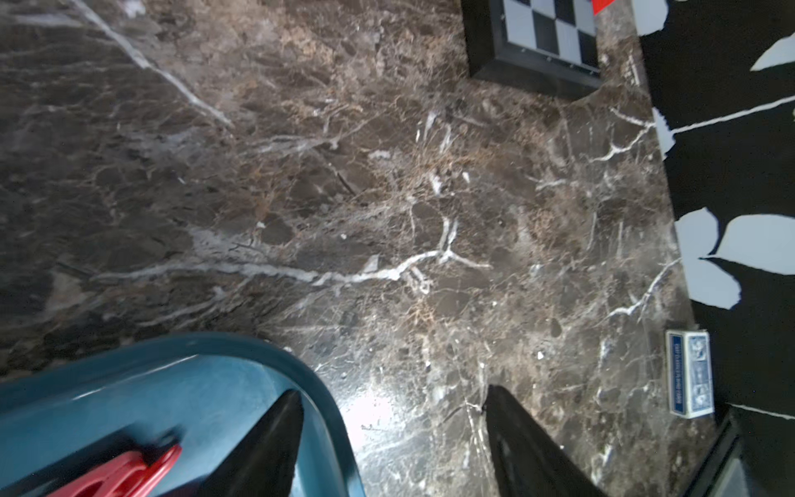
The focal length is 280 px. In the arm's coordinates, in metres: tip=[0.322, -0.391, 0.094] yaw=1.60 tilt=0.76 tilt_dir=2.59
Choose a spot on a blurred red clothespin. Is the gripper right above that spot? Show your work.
Blurred red clothespin: pixel (124, 472)
Going straight down, the gripper lands at: (330, 352)
Gap right in the image ≈ -0.083 m
Gap up in the image ≈ -0.031 m
Image right, in the arm's axes = (cos(yaw), sin(yaw)) = (cos(1.60), sin(1.60)) = (-0.029, 1.000)
Image up, in the arm's axes = (-sin(yaw), cos(yaw)) = (-1.000, -0.029)
Move = gap right * image right + gap up * image up = -0.083 * (-0.029, 1.000) + (-0.031) * (-1.000, -0.029) = (0.033, -0.082) m
New position = tip + move = (0.322, -0.391) + (0.033, -0.082) = (0.355, -0.473) m
Length of the move = sqrt(0.033^2 + (-0.082)^2) = 0.088 m
Lined up (within 0.02 m)? 0.088 >= 0.02, so no
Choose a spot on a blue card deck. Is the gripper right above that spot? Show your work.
Blue card deck: pixel (691, 374)
Going straight down, the gripper lands at: (330, 352)
Gap right in the image ≈ 0.428 m
Gap up in the image ≈ -0.064 m
Image right, in the arm's axes = (cos(yaw), sin(yaw)) = (cos(1.60), sin(1.60)) = (-0.029, 1.000)
Image up, in the arm's axes = (-sin(yaw), cos(yaw)) = (-1.000, -0.029)
Move = gap right * image right + gap up * image up = 0.428 * (-0.029, 1.000) + (-0.064) * (-1.000, -0.029) = (0.052, 0.430) m
New position = tip + move = (0.322, -0.391) + (0.052, 0.430) = (0.374, 0.039) m
Length of the move = sqrt(0.052^2 + 0.430^2) = 0.433 m
Lined up (within 0.02 m)? 0.433 >= 0.02, so no
